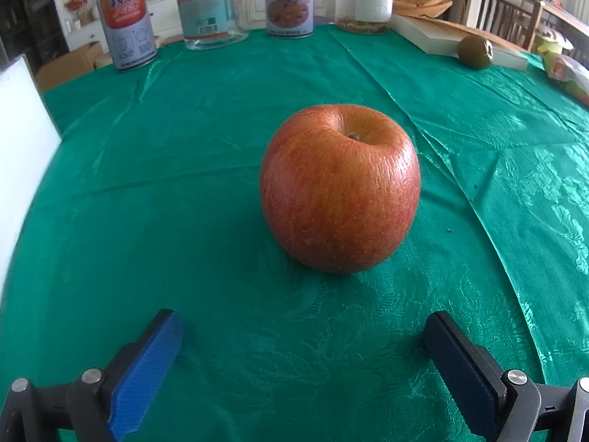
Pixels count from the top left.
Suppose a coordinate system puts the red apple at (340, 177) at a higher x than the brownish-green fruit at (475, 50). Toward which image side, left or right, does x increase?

left

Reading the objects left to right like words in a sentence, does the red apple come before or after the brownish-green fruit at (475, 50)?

before

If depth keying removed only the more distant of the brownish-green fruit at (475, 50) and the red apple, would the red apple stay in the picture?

yes

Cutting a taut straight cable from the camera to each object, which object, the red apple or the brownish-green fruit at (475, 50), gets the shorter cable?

the red apple

